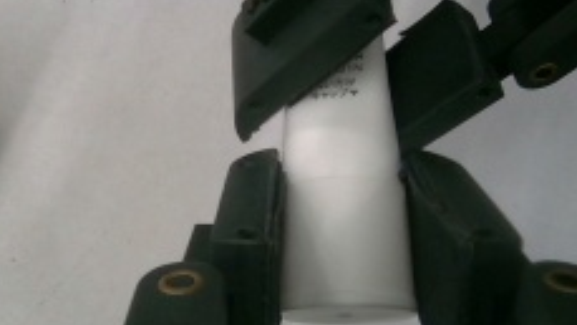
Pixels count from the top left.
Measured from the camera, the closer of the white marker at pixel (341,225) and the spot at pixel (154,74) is the white marker at pixel (341,225).
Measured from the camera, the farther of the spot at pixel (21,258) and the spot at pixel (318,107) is the spot at pixel (21,258).
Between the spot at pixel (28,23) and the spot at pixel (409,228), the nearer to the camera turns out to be the spot at pixel (409,228).
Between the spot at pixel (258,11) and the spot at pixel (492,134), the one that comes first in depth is the spot at pixel (258,11).
